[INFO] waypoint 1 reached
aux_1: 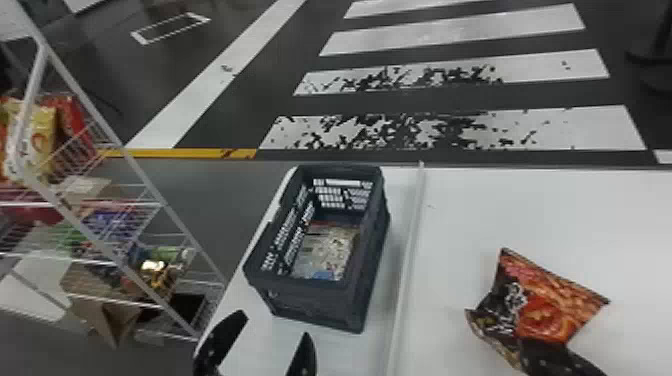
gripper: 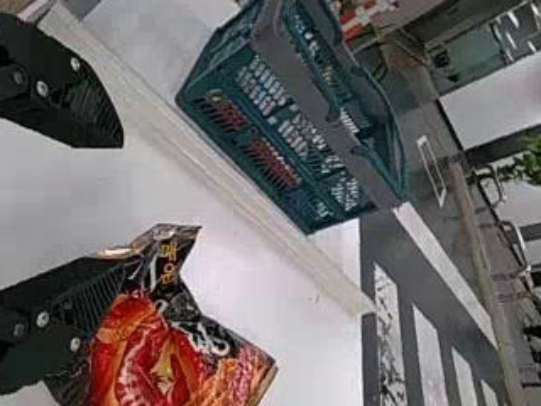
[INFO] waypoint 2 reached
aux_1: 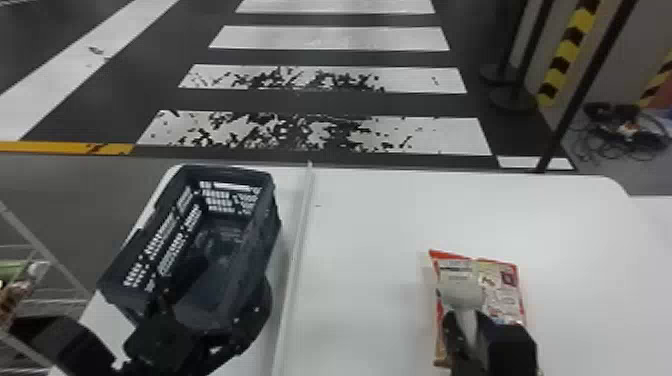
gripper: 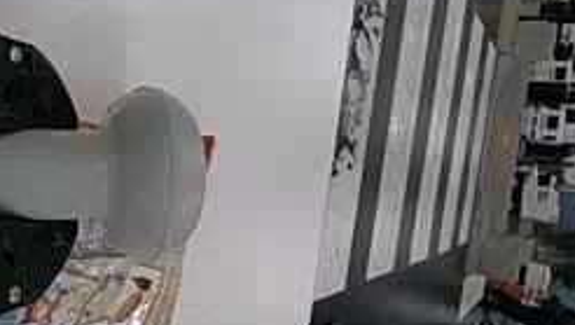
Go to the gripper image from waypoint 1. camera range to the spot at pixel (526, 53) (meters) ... 8.59
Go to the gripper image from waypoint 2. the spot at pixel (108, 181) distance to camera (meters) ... 0.20
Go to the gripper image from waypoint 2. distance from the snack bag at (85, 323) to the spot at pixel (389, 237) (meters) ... 3.32
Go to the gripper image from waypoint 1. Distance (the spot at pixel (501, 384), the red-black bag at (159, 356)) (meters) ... 6.12
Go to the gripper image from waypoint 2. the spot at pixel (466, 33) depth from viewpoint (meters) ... 4.58
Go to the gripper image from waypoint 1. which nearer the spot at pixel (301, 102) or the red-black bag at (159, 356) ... red-black bag at (159, 356)
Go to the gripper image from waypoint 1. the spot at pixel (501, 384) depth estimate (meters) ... 5.02
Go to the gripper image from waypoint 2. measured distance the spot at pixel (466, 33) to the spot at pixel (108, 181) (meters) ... 4.80
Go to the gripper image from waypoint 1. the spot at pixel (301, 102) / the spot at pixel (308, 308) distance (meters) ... 0.29
